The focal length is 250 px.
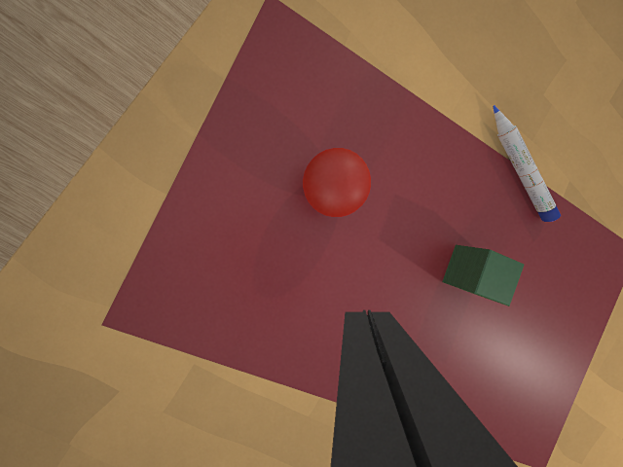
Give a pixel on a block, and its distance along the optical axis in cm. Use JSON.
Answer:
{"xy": [484, 273], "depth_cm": 22.8}

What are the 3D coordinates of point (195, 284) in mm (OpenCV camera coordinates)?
(-102, 45, 218)

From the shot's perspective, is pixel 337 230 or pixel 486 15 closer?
pixel 337 230

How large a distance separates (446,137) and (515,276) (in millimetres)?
153

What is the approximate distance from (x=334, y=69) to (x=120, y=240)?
0.788 feet

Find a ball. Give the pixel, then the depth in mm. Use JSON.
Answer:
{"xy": [337, 182], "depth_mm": 181}

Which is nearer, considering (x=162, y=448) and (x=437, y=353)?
(x=162, y=448)

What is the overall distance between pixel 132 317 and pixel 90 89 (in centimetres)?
85.2

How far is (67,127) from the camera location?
708mm

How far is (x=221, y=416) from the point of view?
0.755 feet

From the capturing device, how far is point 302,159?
230 millimetres

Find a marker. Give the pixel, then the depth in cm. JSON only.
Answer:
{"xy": [526, 167], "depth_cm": 26.7}

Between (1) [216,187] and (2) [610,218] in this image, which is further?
(2) [610,218]

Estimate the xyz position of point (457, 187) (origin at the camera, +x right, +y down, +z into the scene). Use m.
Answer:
(0.156, -0.050, 0.267)

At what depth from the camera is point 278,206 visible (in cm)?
22.8

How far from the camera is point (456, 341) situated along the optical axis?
0.914ft

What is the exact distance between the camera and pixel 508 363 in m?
0.30

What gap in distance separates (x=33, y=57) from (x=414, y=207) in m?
1.07

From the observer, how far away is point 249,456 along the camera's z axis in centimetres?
23.8

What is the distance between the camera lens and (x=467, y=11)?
257mm
